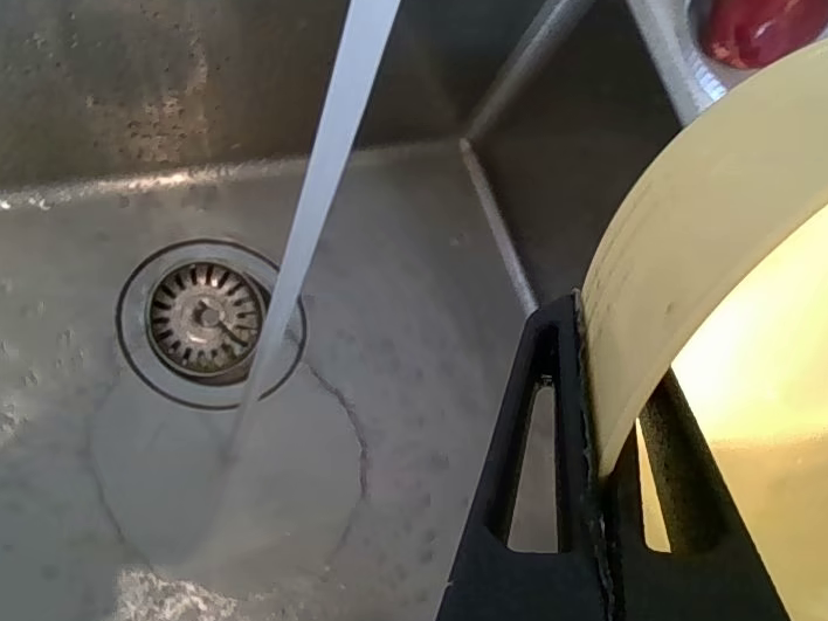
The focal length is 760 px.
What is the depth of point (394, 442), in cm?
51.8
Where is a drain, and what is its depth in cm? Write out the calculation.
Location: (191, 311)
Endpoints: (165, 396), (214, 241)
Span in pixels = sqrt((214 - 165)^2 + (396 - 241)^2) = 163 px
Real span ≈ 10.8 cm
Distance = focal length * real span / span in pixels = 760 * 10.8 / 163 = 50.4 cm
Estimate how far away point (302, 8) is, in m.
0.399
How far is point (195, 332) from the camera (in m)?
0.483
